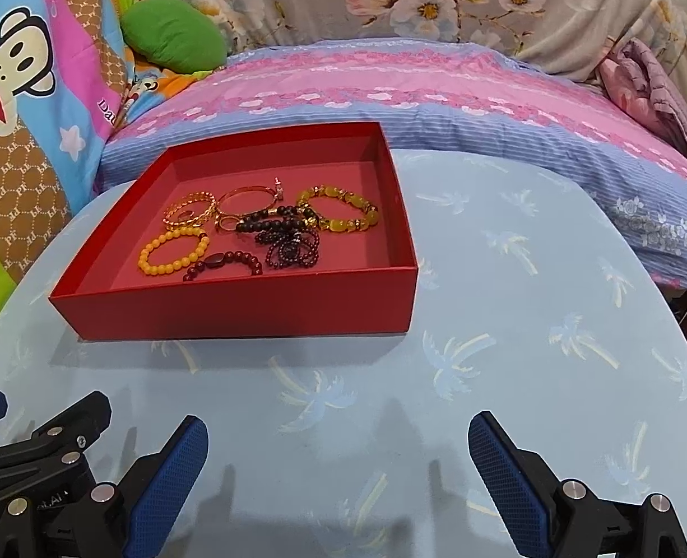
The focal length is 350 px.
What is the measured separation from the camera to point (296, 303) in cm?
17.9

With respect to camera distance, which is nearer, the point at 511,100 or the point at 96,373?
the point at 96,373

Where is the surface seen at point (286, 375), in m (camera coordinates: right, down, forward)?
(-0.032, 0.052, 0.183)

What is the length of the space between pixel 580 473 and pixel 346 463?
0.410 ft

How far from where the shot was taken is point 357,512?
0.423 ft

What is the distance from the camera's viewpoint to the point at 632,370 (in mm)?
166

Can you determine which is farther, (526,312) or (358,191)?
(358,191)

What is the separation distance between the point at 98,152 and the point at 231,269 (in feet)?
1.355

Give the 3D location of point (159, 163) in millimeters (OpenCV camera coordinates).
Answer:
(-198, -132, 329)

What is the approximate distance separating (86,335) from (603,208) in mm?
619

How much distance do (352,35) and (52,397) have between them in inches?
47.88

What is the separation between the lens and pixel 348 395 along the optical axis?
173 mm

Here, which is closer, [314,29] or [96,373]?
[96,373]

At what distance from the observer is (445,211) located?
0.955 feet

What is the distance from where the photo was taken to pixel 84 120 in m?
0.396

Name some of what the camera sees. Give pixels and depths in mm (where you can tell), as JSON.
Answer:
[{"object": "green cushion", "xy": [175, 33]}, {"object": "thin gold bangle", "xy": [245, 201]}, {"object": "gold chain bangle", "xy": [189, 210]}, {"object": "yellow-stone bracelet", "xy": [340, 207]}, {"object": "shallow red box", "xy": [237, 308], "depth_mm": 182}, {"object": "pink-and-blue pillow", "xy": [422, 95], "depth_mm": 478}]

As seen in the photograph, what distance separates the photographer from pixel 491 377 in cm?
17.5

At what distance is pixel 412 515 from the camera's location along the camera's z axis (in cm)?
12.6
